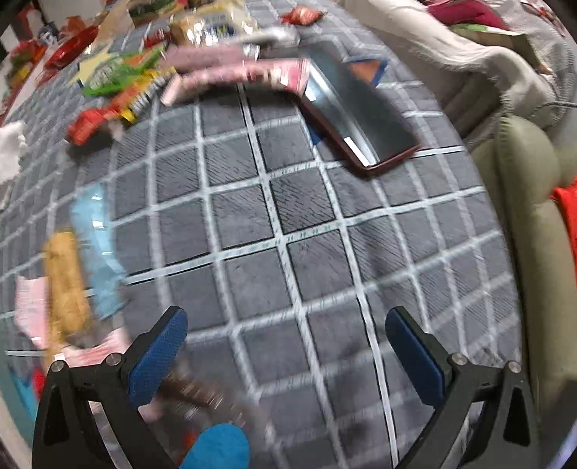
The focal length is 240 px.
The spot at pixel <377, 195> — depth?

Around 13.5 cm.

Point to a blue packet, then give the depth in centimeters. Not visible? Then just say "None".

<96, 248>, 10.9 cm

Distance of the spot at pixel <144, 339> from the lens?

Around 7.3 cm.

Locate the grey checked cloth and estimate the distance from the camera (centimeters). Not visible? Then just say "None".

<276, 218>, 12.6 cm

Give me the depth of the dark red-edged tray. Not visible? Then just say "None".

Around 14.1 cm.

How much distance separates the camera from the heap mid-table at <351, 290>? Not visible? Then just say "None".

None

